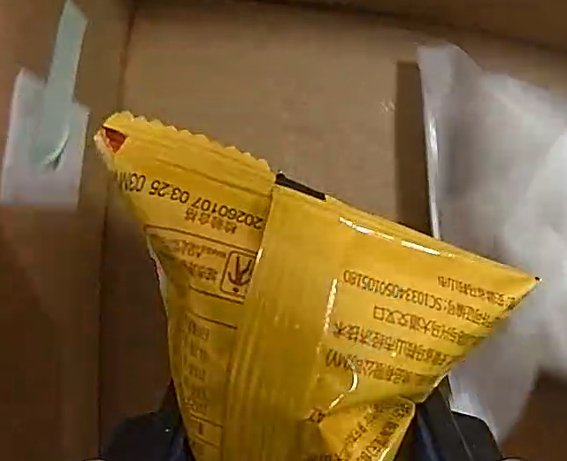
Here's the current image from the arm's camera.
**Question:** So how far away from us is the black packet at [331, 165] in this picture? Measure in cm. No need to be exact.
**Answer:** Not in the image

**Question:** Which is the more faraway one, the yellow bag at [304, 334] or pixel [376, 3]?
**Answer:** Pixel [376, 3]

